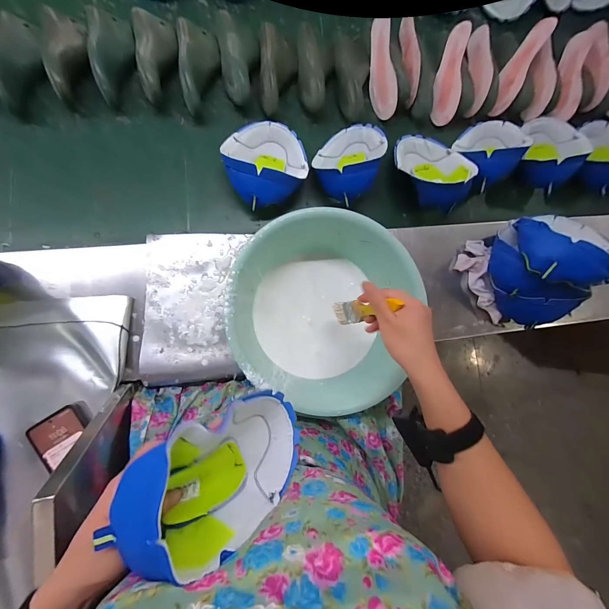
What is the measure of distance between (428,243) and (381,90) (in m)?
0.349

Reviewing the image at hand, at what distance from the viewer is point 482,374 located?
1.367m

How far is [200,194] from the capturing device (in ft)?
1.872

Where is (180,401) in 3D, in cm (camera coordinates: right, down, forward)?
(-22.0, 17.1, 51.2)

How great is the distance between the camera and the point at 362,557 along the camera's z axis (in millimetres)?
194

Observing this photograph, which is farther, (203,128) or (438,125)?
(438,125)

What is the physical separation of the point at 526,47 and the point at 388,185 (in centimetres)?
45.3

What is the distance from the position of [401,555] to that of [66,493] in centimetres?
43.1

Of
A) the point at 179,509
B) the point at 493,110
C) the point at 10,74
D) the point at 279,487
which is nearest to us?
the point at 179,509

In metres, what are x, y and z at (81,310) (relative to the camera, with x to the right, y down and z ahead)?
(-0.373, 0.011, 0.486)

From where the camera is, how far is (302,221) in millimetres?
456

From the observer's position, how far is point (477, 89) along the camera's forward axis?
2.136 feet

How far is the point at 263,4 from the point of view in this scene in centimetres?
64.1

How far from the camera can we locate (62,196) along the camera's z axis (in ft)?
1.772

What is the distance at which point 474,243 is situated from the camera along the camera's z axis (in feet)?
1.996

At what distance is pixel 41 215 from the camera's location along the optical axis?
53.2 centimetres

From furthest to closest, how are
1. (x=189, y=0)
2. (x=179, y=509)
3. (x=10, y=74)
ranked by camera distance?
1. (x=189, y=0)
2. (x=10, y=74)
3. (x=179, y=509)

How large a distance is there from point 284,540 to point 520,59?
0.981 metres

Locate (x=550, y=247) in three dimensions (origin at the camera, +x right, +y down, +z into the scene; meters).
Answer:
(0.414, -0.095, 0.488)

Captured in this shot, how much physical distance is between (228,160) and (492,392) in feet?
4.894

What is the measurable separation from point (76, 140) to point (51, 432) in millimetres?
525

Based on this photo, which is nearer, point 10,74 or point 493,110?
point 10,74

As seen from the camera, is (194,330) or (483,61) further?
(483,61)
